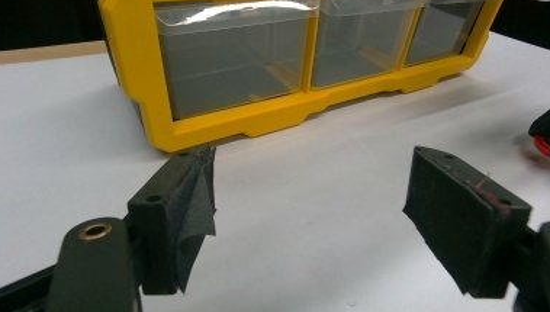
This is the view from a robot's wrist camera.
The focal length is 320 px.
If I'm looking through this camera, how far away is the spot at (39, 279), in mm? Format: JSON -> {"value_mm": 61}
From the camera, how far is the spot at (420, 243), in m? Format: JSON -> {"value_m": 0.192}
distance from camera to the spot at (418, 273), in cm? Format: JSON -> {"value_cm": 17.5}
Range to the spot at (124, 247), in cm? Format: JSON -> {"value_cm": 6.1}
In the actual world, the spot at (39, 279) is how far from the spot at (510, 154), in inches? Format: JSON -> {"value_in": 13.0}
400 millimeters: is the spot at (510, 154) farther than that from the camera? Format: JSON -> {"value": false}
